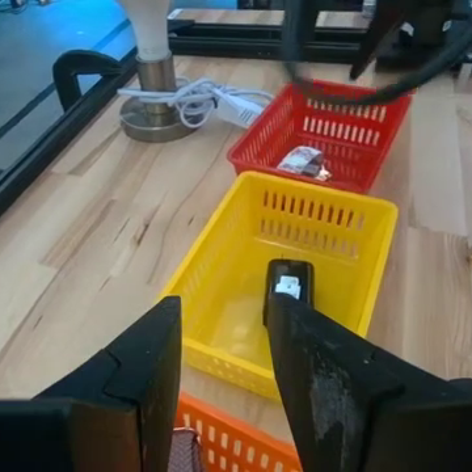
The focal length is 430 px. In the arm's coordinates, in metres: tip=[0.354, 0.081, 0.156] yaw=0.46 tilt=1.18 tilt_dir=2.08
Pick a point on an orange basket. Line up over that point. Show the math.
Orange basket: pixel (241, 450)
Spot straight below the gripper: below the image
Offset right in the image ≈ 0.001 m
Offset up in the image ≈ 0.014 m
Image right, in the arm's axes = (cos(yaw), sin(yaw)) = (cos(0.46), sin(0.46)) = (0.896, 0.444)
Image up, in the arm's axes = (-sin(yaw), cos(yaw)) = (-0.444, 0.896)
Move = offset right × image right + offset up × image up = 0.001 × (0.896, 0.444) + 0.014 × (-0.444, 0.896) = (-0.005, 0.013) m
New position = tip + move = (0.354, 0.081) + (-0.005, 0.013) = (0.349, 0.094) m
Length of the move = √((-0.005)² + 0.013²) = 0.014 m
Lined up before the move (within 0.02 m)? 0.014 < 0.02, so yes
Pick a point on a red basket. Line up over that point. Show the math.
Red basket: pixel (352, 131)
Spot straight below the gripper: below the image
Offset right in the image ≈ 0.134 m
Offset up in the image ≈ 0.314 m
Image right, in the arm's axes = (cos(yaw), sin(yaw)) = (cos(0.46), sin(0.46)) = (0.896, 0.444)
Image up, in the arm's axes = (-sin(yaw), cos(yaw)) = (-0.444, 0.896)
Move = offset right × image right + offset up × image up = 0.134 × (0.896, 0.444) + 0.314 × (-0.444, 0.896) = (-0.019, 0.341) m
New position = tip + move = (0.354, 0.081) + (-0.019, 0.341) = (0.335, 0.422) m
Length of the move = √((-0.019)² + 0.341²) = 0.342 m
Lined up before the move (within 0.02 m)? 0.342 ≥ 0.02, so no
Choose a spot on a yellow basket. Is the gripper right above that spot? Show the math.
Yellow basket: pixel (282, 218)
Spot straight below the gripper: below the image
Offset right in the image ≈ 0.046 m
Offset up in the image ≈ 0.183 m
Image right, in the arm's axes = (cos(yaw), sin(yaw)) = (cos(0.46), sin(0.46)) = (0.896, 0.444)
Image up, in the arm's axes = (-sin(yaw), cos(yaw)) = (-0.444, 0.896)
Move = offset right × image right + offset up × image up = 0.046 × (0.896, 0.444) + 0.183 × (-0.444, 0.896) = (-0.040, 0.184) m
New position = tip + move = (0.354, 0.081) + (-0.040, 0.184) = (0.314, 0.265) m
Length of the move = √((-0.040)² + 0.184²) = 0.188 m
Lined up (within 0.02 m)? 0.188 ≥ 0.02, so no
